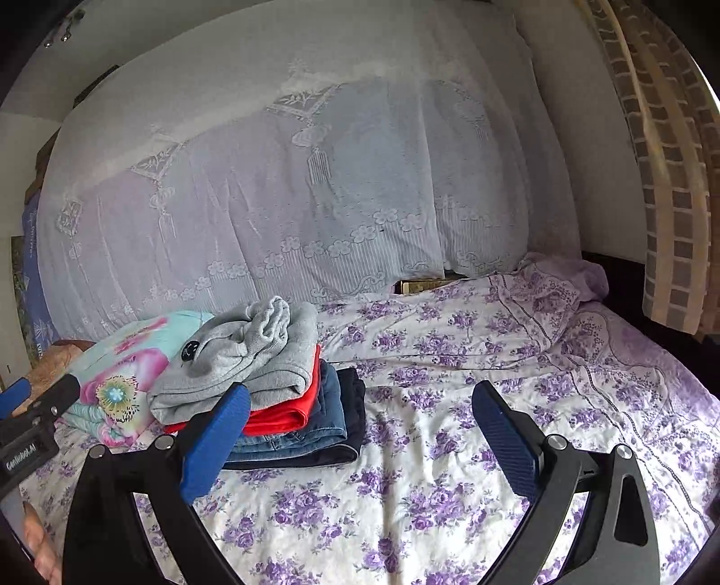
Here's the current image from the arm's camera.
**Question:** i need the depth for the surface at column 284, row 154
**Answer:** about 557 mm

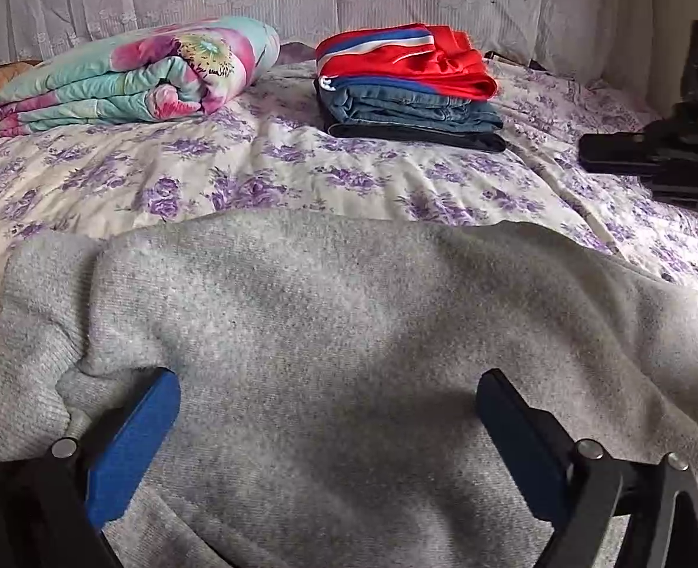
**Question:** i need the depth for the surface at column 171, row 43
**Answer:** about 317 mm

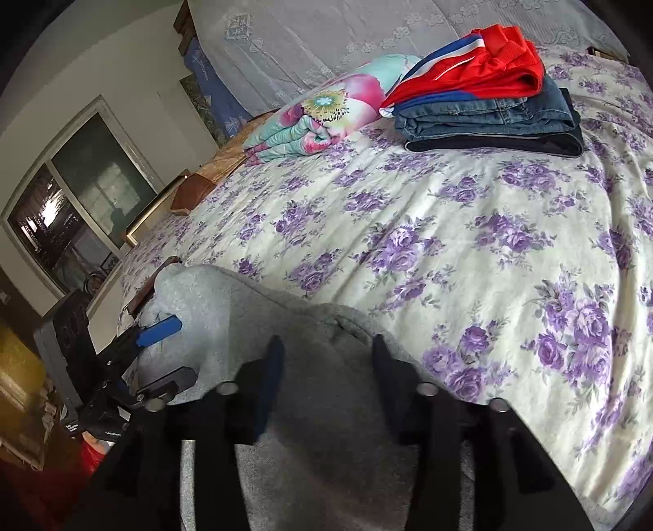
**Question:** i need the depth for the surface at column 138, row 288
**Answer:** about 444 mm

